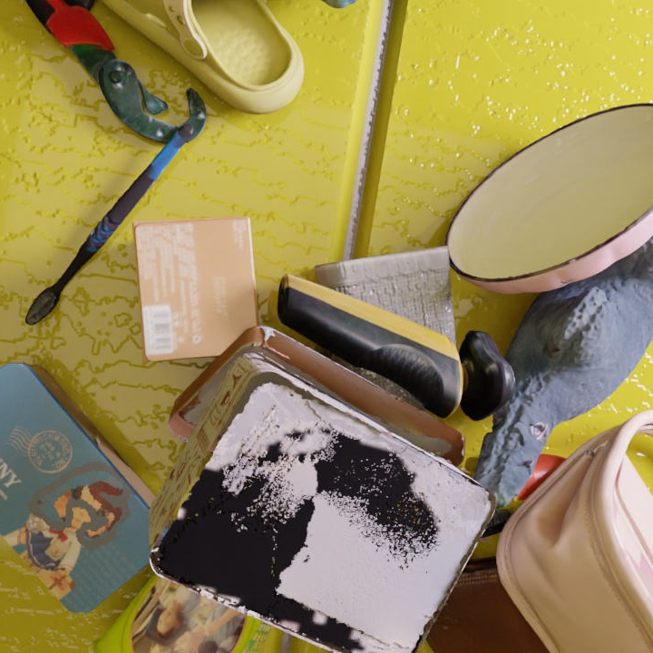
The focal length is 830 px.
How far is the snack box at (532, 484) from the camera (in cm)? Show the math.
Opposite edges: (559, 456), (481, 541)
Real size across the view ≈ 9.0 cm
Size in the image = √((559 − 481)² + (541 − 456)²) = 115 px
Distance from the camera = focal length × real size ÷ size in the image = 830 × 9.0 ÷ 115 = 65.0 cm
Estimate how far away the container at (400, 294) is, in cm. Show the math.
Opposite edges: (417, 249), (417, 406)
Real size across the view ≈ 11.6 cm
Size in the image = 406 − 249 = 157 px
Distance from the camera = focal length × real size ÷ size in the image = 830 × 11.6 ÷ 157 = 61.3 cm
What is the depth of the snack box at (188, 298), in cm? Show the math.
Opposite edges: (196, 219), (196, 358)
Real size across the view ≈ 9.8 cm
Size in the image = 358 − 219 = 139 px
Distance from the camera = focal length × real size ÷ size in the image = 830 × 9.8 ÷ 139 = 58.5 cm
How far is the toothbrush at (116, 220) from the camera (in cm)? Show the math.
Opposite edges: (192, 125), (26, 324)
Real size across the view ≈ 18.9 cm
Size in the image = √((192 − 26)² + (324 − 125)²) = 259 px
Distance from the camera = focal length × real size ÷ size in the image = 830 × 18.9 ÷ 259 = 60.6 cm
